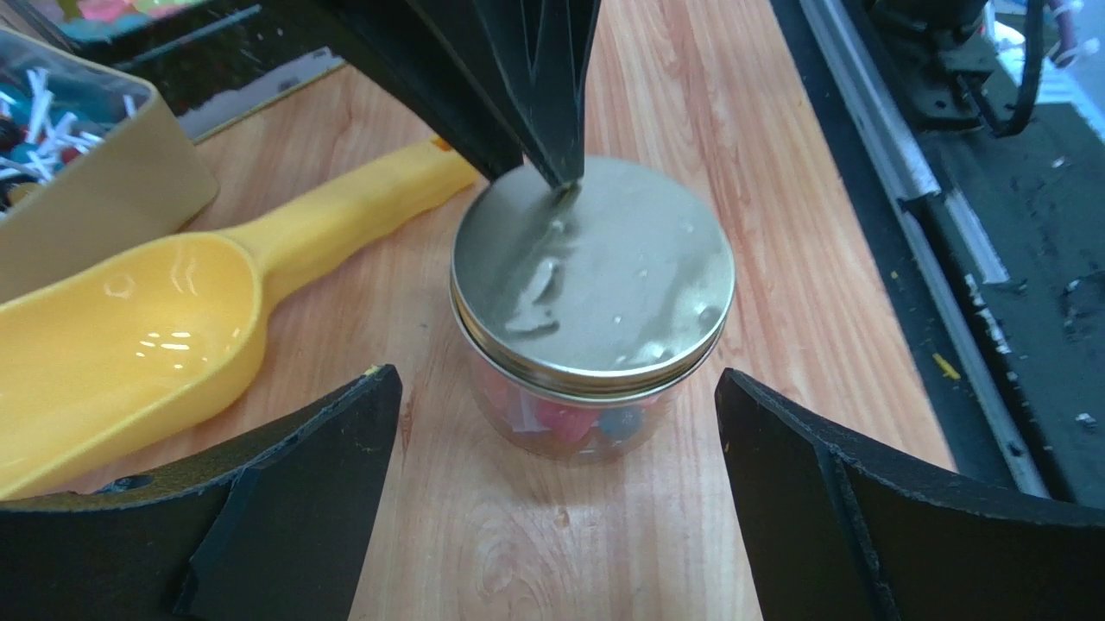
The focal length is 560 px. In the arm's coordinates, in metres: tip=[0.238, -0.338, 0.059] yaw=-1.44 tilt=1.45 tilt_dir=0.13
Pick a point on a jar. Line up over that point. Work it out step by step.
Jar: at (555, 378)
Where the gripper would land: (557, 387)
Gap right in the picture ≈ -0.001 m
Gap up in the picture ≈ -0.001 m
Picture right, in the arm's axes = (cos(yaw), sin(yaw)) = (cos(-1.44), sin(-1.44)) = (0.130, -0.991)
Picture up, in the arm's axes = (-sin(yaw), cos(yaw)) = (0.991, 0.130)
Move = gap right × picture right + gap up × picture up = -0.001 × (0.130, -0.991) + (-0.001) × (0.991, 0.130) = (-0.001, 0.001) m
New position = tip + move = (0.238, -0.338) + (-0.001, 0.001) = (0.237, -0.337) m
Distance to move = √((-0.001)² + 0.001²) = 0.001 m
Lined up already (within 0.02 m)? 0.001 < 0.02, so yes
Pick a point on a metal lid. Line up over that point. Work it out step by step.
Metal lid: at (593, 272)
Where the gripper would land: (557, 387)
Gap right in the picture ≈ 0.009 m
Gap up in the picture ≈ 0.030 m
Picture right, in the arm's axes = (cos(yaw), sin(yaw)) = (cos(-1.44), sin(-1.44)) = (0.130, -0.991)
Picture up, in the arm's axes = (-sin(yaw), cos(yaw)) = (0.991, 0.130)
Move = gap right × picture right + gap up × picture up = 0.009 × (0.130, -0.991) + 0.030 × (0.991, 0.130) = (0.031, -0.005) m
New position = tip + move = (0.238, -0.338) + (0.031, -0.005) = (0.269, -0.343) m
Distance to move = √(0.031² + (-0.005)²) = 0.031 m
Lined up already (within 0.02 m)? 0.031 ≥ 0.02, so no
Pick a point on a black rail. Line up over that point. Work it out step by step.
Black rail: at (974, 323)
Where the gripper would land: (557, 387)
Gap right in the picture ≈ 0.183 m
Gap up in the picture ≈ 0.066 m
Picture right, in the arm's axes = (cos(yaw), sin(yaw)) = (cos(-1.44), sin(-1.44)) = (0.130, -0.991)
Picture up, in the arm's axes = (-sin(yaw), cos(yaw)) = (0.991, 0.130)
Move = gap right × picture right + gap up × picture up = 0.183 × (0.130, -0.991) + 0.066 × (0.991, 0.130) = (0.089, -0.173) m
New position = tip + move = (0.238, -0.338) + (0.089, -0.173) = (0.327, -0.511) m
Distance to move = √(0.089² + (-0.173)²) = 0.195 m
Lined up already (within 0.02 m)? 0.195 ≥ 0.02, so no
